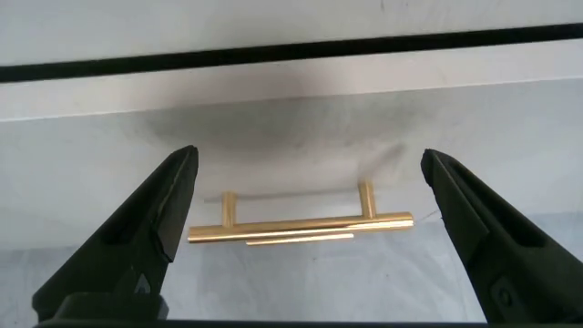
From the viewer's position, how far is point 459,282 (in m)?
0.601

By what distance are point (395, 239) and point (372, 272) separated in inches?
3.49

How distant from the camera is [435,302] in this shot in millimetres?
593

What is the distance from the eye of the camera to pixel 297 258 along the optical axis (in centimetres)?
64.8

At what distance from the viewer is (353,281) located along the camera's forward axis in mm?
621

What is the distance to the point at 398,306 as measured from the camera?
0.596 m

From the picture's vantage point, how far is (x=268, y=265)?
2.125 ft

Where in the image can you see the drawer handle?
[301,226]

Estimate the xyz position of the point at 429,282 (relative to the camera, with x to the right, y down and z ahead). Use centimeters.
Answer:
(28.8, 25.0, 60.7)

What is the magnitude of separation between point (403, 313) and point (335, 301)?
13.4 cm

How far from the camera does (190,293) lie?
0.629 metres

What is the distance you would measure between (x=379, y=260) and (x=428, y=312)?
13.3 cm

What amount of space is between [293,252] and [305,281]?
63 mm

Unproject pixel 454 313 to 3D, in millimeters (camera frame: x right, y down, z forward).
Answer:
(326, 302, 582)

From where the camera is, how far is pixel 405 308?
0.593m
